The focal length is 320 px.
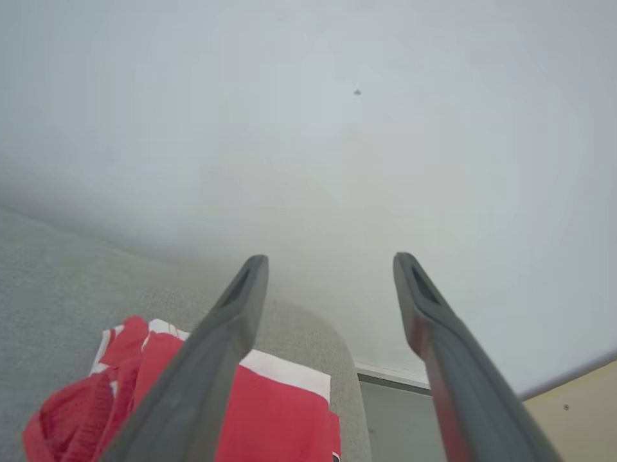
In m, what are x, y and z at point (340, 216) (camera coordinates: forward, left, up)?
(0.409, -0.041, 0.019)

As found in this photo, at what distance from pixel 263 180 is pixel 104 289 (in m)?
0.194

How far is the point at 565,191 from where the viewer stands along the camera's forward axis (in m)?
0.381

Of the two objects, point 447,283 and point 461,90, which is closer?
point 461,90

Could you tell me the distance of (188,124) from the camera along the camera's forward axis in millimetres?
350

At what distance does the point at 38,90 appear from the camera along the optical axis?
0.335 meters

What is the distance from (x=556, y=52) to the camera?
297 mm

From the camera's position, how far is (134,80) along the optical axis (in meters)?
0.328

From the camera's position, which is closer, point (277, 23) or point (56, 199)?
point (277, 23)

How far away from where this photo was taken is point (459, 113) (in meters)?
0.336

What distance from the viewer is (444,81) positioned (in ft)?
1.050

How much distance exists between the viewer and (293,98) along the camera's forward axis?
0.333 m

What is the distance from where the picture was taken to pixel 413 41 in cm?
30.2

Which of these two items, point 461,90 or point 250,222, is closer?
point 461,90

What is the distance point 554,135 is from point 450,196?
134 mm

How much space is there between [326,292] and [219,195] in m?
0.211

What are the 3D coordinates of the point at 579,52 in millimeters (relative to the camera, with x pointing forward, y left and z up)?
(296, -273, 182)

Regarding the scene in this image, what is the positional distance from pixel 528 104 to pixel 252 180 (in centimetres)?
31.9

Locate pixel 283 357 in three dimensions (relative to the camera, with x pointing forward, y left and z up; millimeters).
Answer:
(305, 25, -124)

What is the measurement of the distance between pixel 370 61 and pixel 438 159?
13.3 cm

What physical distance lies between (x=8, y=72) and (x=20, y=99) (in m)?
0.026
